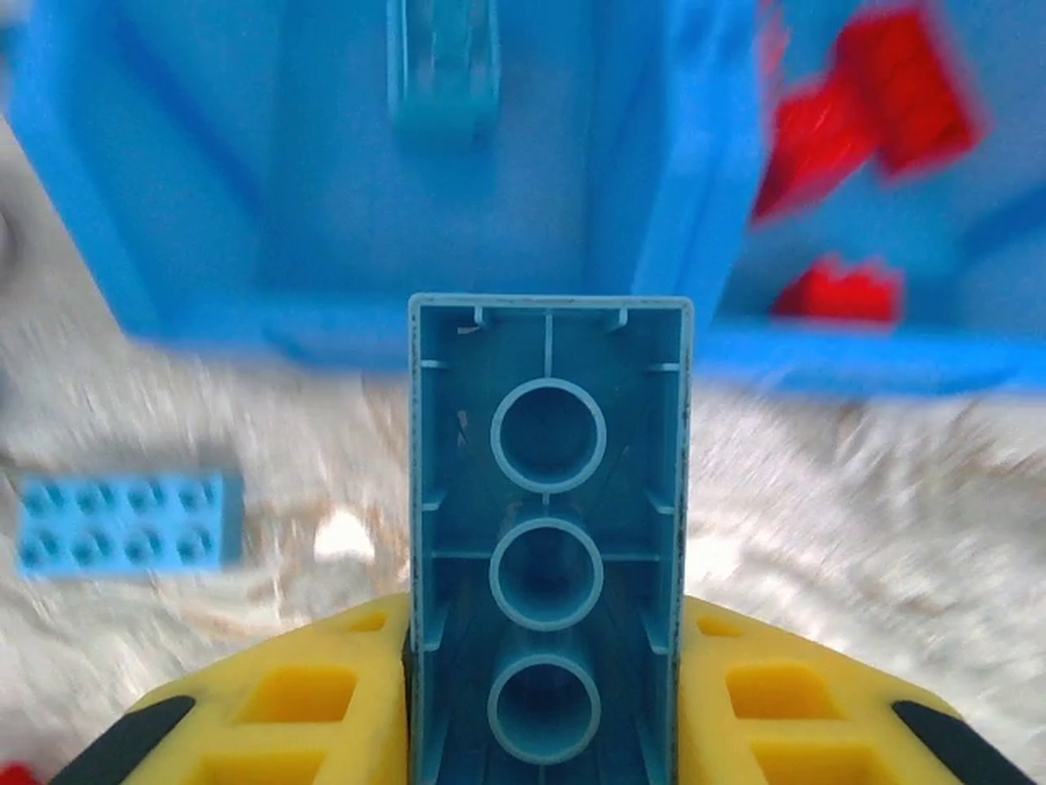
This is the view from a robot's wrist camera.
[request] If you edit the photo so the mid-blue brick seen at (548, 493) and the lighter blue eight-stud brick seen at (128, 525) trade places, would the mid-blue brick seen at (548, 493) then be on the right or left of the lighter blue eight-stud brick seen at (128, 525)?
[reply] Left.
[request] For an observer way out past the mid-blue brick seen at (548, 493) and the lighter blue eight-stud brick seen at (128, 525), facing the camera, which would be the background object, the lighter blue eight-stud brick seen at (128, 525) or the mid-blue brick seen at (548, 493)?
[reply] The mid-blue brick.
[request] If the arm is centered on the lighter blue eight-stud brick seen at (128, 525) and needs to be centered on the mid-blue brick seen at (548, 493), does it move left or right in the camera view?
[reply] Right.
